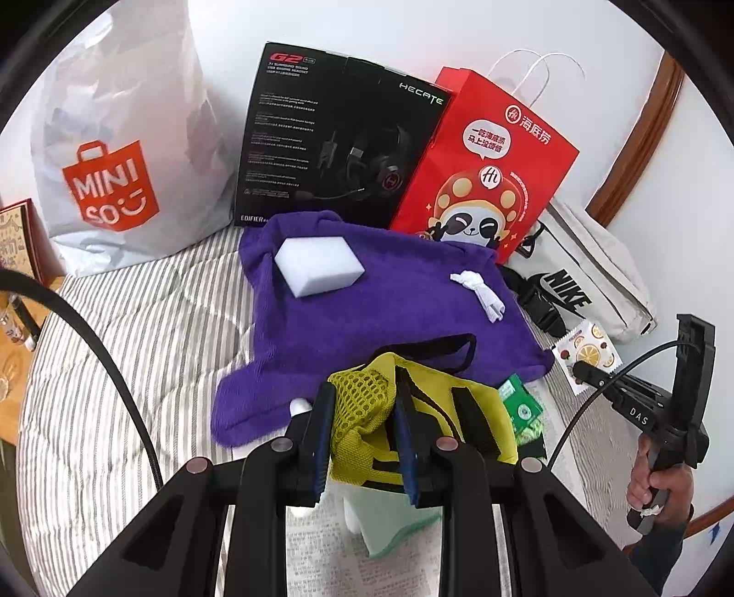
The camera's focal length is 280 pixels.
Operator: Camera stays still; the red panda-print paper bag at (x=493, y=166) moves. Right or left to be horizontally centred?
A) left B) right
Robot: A
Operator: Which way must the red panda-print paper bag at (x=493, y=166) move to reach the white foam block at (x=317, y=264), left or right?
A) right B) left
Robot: B
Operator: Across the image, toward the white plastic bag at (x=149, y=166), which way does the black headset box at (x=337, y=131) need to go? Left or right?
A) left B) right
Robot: A
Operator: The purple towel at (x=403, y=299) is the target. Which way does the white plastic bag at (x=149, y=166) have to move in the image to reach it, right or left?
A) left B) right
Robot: B
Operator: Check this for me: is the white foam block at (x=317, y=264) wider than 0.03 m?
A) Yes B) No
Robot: A
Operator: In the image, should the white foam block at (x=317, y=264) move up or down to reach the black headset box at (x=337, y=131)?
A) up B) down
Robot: A
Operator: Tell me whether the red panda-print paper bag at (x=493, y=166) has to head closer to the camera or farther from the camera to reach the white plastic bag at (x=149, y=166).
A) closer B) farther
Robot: A
